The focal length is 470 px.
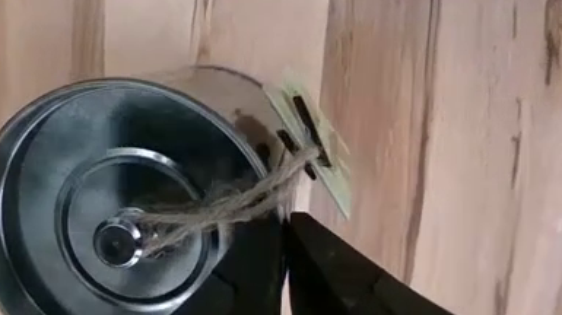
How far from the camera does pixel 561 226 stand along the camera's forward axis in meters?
0.185

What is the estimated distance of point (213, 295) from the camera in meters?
0.066

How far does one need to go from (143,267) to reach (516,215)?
0.139 meters

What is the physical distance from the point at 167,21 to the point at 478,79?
0.114 metres

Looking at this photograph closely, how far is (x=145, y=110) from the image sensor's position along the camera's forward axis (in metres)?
0.117

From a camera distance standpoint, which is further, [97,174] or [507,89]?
[507,89]

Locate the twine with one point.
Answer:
(228, 207)

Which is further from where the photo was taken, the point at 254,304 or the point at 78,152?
the point at 78,152

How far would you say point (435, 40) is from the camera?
0.169 metres

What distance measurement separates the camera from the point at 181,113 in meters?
0.118

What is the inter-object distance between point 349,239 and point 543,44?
97 millimetres

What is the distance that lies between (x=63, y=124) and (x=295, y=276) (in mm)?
72

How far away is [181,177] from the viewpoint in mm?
118

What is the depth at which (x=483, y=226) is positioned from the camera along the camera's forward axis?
186 millimetres

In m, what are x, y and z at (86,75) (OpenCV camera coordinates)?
(-0.076, -0.032, 0.178)

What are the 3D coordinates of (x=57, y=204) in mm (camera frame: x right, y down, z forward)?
(-58, 12, 119)

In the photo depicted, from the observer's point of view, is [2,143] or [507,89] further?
[507,89]

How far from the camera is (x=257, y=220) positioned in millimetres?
101
